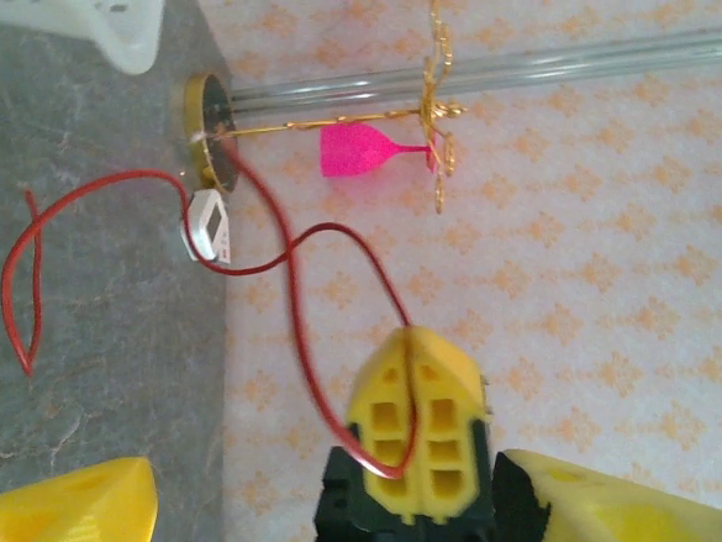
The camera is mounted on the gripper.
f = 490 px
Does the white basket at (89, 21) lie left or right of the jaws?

Left

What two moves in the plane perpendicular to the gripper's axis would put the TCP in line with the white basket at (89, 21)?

10.3 cm to the left / 8.9 cm up

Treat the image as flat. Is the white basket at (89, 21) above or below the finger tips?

Above

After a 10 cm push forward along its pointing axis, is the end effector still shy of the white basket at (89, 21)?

Yep

